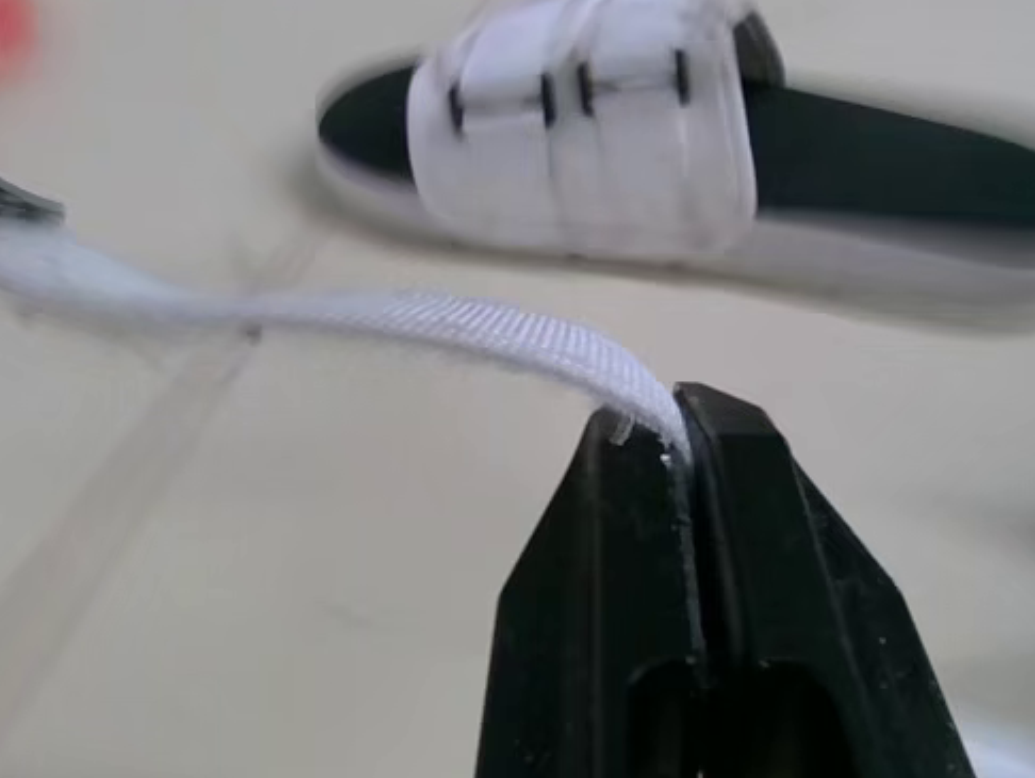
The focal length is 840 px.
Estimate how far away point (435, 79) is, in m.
0.27
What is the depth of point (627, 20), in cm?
25.3
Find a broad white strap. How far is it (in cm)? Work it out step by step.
Position in the image: (580, 124)
Edge pixels: (407, 117), (746, 117)
Span in the image = 746 - 407 = 339 px
True span ≈ 10.7 cm
Depth = focal length × true span / span in the image = 840 × 10.7 / 339 = 26.5 cm
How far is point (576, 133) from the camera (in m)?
0.25
